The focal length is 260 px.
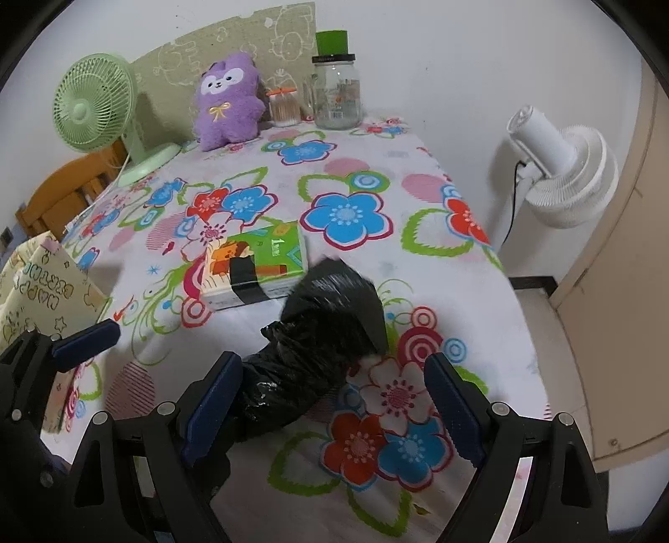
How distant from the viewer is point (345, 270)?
5.11 inches

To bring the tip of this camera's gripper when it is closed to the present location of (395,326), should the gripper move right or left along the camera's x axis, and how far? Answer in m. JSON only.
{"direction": "right", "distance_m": 0.037}

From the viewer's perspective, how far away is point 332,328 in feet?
0.395

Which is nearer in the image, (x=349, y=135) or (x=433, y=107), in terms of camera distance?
(x=349, y=135)

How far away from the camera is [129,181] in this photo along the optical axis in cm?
38.0

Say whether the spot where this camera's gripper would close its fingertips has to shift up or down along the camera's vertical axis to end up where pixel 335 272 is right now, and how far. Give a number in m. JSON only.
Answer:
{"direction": "up", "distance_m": 0.043}

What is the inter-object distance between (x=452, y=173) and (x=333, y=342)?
2.098 feet

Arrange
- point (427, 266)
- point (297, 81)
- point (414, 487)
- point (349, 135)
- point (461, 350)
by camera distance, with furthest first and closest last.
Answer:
point (297, 81) → point (349, 135) → point (427, 266) → point (461, 350) → point (414, 487)

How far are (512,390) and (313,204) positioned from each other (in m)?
0.223

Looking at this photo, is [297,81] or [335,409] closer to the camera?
[335,409]

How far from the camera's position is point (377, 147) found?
324 millimetres

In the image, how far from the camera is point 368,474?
0.100 metres

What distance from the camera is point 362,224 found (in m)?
0.213

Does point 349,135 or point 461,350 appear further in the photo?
point 349,135

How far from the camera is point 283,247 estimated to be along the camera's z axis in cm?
16.1

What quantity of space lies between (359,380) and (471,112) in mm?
636

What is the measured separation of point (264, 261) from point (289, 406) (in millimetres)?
89

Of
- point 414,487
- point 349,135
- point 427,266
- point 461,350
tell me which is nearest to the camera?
point 414,487

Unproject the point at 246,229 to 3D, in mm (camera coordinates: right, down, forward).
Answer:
(-78, -51, 220)

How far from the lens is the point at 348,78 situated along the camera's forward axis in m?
0.315

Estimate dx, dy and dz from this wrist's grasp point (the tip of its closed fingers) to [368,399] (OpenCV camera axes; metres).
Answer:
(0.018, 0.023, -0.004)

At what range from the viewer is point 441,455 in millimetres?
101

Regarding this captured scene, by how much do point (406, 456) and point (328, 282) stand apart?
9.6 centimetres

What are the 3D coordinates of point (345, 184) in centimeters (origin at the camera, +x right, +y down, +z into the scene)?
(1.4, -10.7, 25.7)

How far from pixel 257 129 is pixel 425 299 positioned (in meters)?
0.424

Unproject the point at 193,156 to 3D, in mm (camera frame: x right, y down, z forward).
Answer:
(-266, -249, 396)

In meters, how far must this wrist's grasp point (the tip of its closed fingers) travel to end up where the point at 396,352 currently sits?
0.037
